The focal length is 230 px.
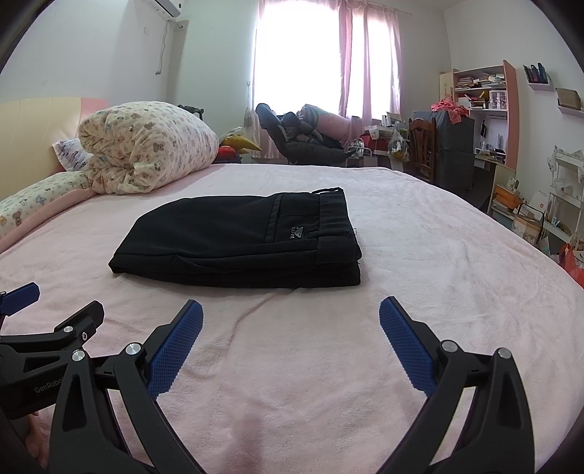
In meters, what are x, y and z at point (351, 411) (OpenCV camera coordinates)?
(0.041, 0.119, 0.115)

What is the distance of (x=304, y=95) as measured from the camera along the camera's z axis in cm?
203.2

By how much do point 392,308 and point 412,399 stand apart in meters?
0.097

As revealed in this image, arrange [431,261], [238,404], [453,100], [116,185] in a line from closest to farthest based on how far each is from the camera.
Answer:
[238,404]
[431,261]
[116,185]
[453,100]

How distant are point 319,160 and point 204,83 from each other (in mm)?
1711

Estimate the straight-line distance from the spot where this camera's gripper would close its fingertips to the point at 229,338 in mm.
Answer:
91

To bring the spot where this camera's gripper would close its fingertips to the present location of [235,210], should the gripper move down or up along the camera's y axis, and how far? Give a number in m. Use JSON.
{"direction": "up", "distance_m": 0.079}

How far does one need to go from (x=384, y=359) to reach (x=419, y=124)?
1.972m

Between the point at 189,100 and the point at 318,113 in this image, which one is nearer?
the point at 318,113

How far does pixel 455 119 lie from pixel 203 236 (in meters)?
1.888

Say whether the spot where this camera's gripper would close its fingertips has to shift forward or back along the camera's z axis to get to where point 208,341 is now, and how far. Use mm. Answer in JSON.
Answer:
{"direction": "forward", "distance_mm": 43}

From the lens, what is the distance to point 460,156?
1.343m

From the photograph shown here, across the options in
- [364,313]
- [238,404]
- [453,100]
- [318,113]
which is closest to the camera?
[238,404]

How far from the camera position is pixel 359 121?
2145 millimetres

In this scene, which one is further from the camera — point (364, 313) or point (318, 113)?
point (318, 113)

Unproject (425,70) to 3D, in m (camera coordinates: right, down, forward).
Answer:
(1.723, -2.145, 1.907)

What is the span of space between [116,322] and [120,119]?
775 mm

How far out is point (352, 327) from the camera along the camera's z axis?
0.193m

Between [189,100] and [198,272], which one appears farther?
[189,100]

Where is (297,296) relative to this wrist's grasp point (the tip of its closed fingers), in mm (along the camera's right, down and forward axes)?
(5, 27, 109)

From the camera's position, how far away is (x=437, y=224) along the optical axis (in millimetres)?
456

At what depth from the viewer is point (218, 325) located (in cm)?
19.1

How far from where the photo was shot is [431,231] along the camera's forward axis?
41.7cm

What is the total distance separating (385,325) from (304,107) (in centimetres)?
179.2

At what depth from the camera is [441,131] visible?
131.1 cm

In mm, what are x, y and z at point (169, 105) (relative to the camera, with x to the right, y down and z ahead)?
(-573, -621, 810)

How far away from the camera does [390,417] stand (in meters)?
0.105
